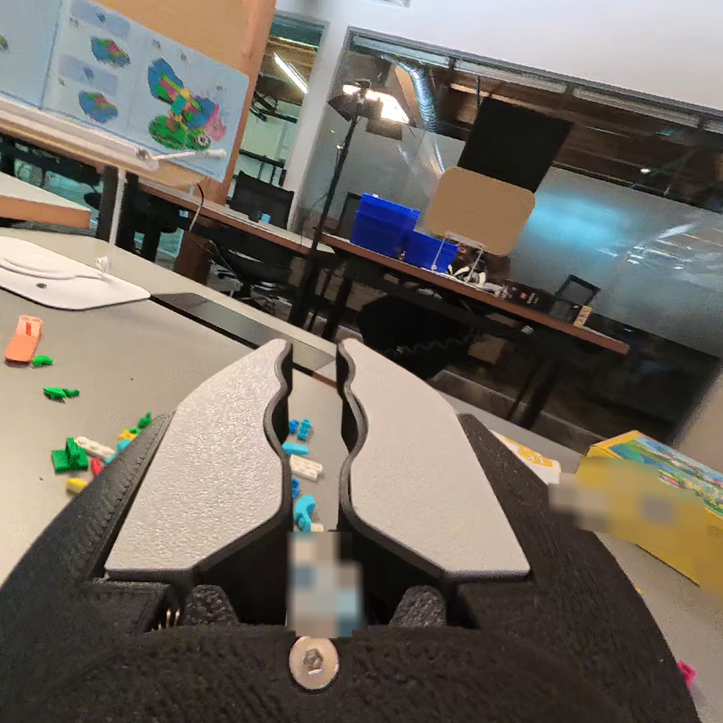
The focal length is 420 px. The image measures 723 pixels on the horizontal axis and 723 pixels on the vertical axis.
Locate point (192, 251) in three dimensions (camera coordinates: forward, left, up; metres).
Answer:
(2.859, 1.200, 0.771)

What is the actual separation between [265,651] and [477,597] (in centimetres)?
3.1

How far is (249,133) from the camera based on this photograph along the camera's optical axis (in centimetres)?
426.0

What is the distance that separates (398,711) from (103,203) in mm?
884

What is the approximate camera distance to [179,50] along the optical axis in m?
0.45

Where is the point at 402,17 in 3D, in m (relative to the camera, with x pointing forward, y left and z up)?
(3.496, -0.307, 2.769)

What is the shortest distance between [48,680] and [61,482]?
0.20m

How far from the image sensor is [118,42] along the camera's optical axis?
426mm

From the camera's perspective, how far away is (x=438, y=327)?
1.74 meters

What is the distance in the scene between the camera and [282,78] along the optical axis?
4.05m

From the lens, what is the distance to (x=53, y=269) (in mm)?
462

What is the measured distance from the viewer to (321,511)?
0.27 m

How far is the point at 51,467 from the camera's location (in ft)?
0.68

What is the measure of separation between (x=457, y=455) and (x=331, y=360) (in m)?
0.49

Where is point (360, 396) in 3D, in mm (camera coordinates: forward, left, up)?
(102, 1, -8)

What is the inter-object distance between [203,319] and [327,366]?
174 mm

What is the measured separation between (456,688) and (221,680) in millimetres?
27

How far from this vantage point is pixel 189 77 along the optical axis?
0.46 meters
